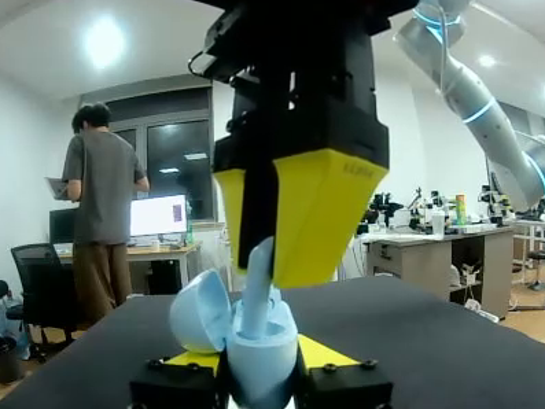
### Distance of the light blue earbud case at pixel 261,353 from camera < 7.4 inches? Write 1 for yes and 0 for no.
1

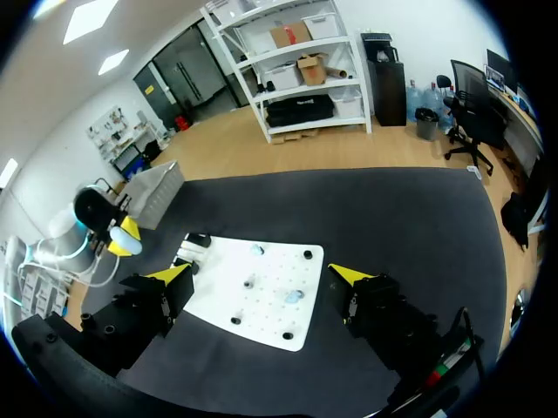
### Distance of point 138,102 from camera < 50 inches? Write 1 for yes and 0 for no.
0

